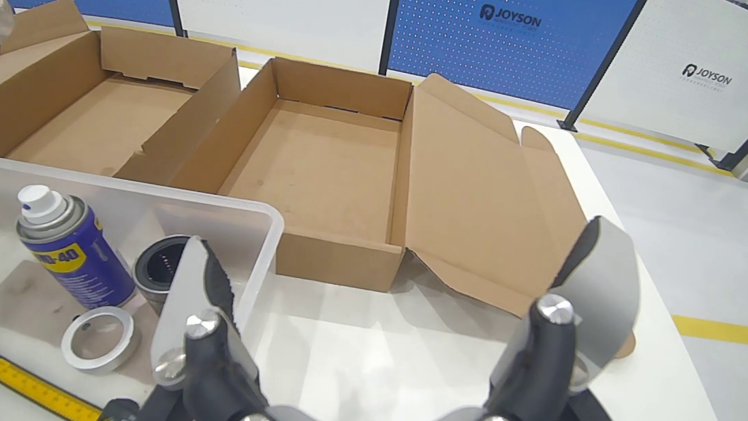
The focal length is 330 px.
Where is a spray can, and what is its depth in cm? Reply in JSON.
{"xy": [60, 229], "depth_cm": 19.4}
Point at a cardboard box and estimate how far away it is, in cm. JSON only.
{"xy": [369, 167], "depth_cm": 43.5}
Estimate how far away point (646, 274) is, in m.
0.39
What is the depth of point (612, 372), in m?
0.30
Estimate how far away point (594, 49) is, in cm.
205.9
